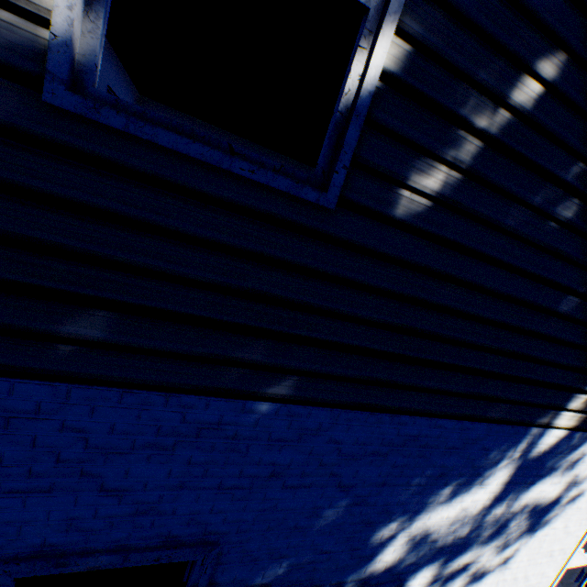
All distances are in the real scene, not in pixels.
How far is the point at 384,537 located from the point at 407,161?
8.10ft

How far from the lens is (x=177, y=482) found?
4.79 ft

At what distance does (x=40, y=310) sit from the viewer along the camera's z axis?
1068 millimetres

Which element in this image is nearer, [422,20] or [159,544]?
[422,20]

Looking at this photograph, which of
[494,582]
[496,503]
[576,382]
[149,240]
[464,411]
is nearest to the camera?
[149,240]

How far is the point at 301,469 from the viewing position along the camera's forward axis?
1.67 meters

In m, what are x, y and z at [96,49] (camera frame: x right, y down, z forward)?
(-0.63, -0.78, 0.94)

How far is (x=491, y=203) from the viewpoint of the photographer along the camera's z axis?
1.51m

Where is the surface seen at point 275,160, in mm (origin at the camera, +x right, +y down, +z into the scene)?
(-643, -4799, 10555)

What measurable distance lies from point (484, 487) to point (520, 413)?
0.68 metres

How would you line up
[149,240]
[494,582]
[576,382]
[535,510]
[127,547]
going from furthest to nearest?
1. [494,582]
2. [535,510]
3. [576,382]
4. [127,547]
5. [149,240]

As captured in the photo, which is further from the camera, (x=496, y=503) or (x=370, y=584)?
(x=496, y=503)

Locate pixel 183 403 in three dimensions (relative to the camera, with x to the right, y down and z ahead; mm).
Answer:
(-501, 501, 1342)

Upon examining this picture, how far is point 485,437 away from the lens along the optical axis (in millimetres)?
2100

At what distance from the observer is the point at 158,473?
1.41 m

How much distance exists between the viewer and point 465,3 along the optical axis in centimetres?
118

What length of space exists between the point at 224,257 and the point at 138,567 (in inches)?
175

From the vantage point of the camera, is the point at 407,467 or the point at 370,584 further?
the point at 370,584

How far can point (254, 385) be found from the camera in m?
1.42

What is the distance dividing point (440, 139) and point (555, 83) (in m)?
0.68

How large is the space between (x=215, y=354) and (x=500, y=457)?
2.34m

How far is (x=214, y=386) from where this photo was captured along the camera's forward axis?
4.47 feet

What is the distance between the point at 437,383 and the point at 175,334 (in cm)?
153
